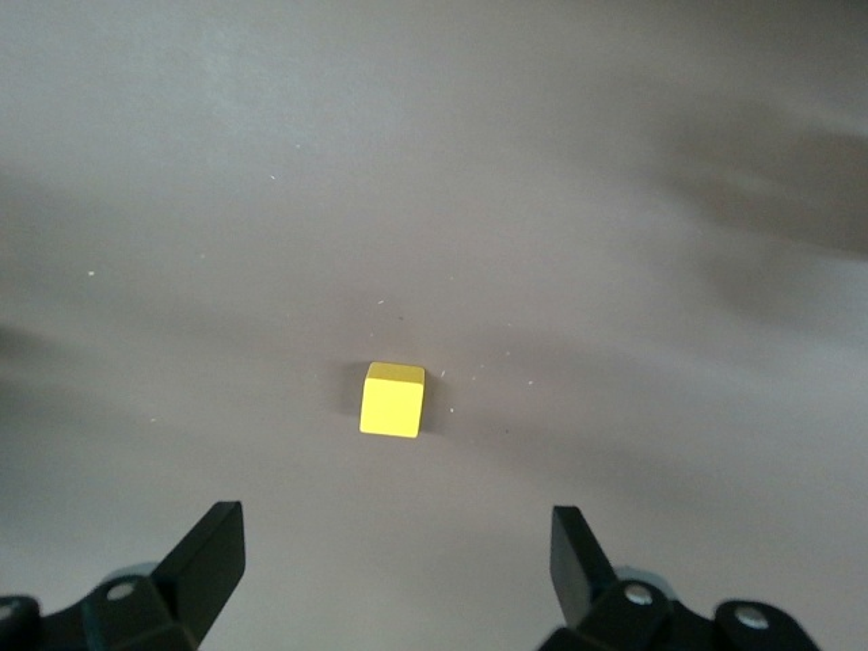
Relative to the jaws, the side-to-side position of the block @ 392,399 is 2.4 centimeters left.
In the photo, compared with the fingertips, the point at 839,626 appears lower.
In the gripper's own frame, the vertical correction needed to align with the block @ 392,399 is 3.3 centimeters down.
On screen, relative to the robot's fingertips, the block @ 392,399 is higher.
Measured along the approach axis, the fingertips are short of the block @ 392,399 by 27.8 centimeters.
